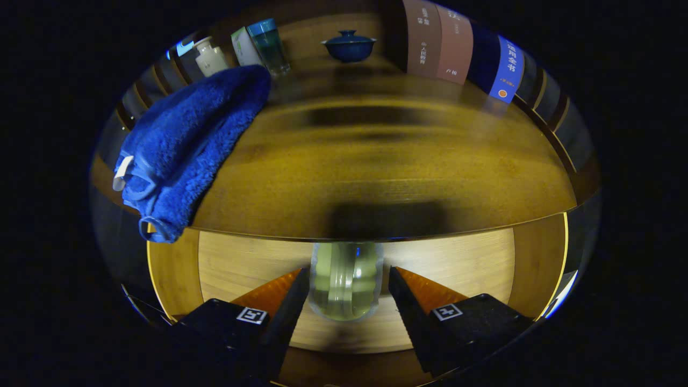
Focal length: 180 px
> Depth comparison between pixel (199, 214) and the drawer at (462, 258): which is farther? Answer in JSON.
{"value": "drawer at (462, 258)"}
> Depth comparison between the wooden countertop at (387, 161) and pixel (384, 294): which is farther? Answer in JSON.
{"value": "pixel (384, 294)"}
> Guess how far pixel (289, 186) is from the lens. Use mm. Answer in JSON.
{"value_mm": 92}
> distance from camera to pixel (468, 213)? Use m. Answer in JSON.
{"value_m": 0.075}
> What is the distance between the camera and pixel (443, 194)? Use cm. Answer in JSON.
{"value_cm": 8.0}
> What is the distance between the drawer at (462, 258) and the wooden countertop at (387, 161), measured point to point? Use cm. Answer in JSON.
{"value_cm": 17.8}
